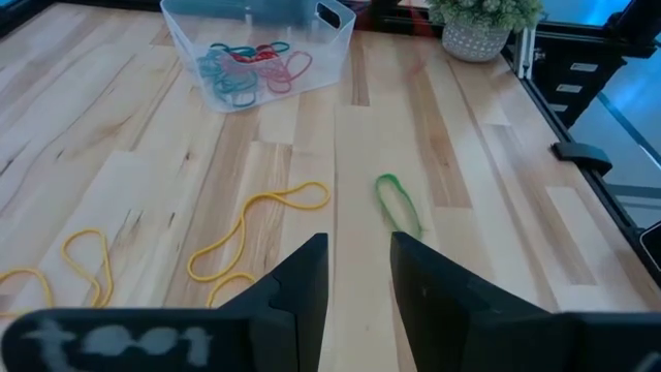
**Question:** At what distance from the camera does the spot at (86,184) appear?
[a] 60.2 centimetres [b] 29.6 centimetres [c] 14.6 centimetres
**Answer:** b

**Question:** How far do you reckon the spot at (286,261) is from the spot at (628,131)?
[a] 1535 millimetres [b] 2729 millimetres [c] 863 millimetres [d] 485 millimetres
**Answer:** b

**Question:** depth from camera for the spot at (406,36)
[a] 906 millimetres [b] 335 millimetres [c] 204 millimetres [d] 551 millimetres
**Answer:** d

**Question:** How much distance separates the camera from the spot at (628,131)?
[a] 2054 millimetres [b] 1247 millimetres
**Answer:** a

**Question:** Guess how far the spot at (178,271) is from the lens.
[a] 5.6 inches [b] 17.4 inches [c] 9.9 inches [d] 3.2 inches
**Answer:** c

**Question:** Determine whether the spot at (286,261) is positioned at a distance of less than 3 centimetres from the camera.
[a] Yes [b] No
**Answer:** b

